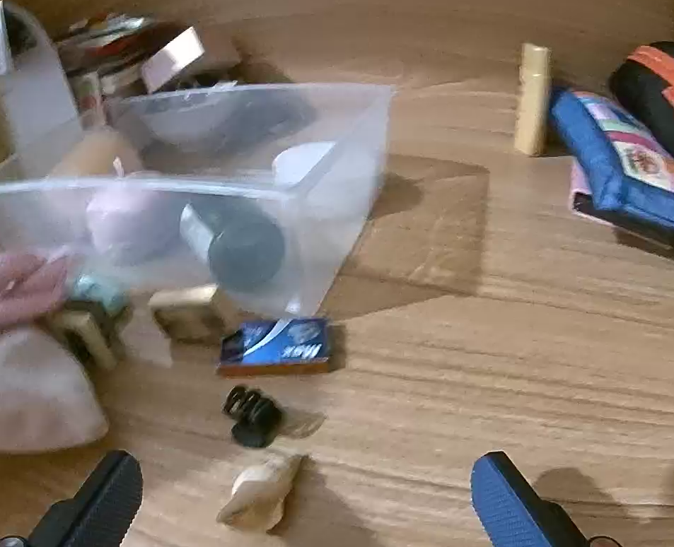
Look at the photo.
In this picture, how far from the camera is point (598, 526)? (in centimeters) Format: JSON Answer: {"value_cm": 11.5}
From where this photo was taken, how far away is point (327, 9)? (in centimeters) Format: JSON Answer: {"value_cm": 36.6}
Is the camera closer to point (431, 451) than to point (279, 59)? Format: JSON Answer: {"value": true}
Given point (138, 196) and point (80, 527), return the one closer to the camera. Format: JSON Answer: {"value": "point (80, 527)"}
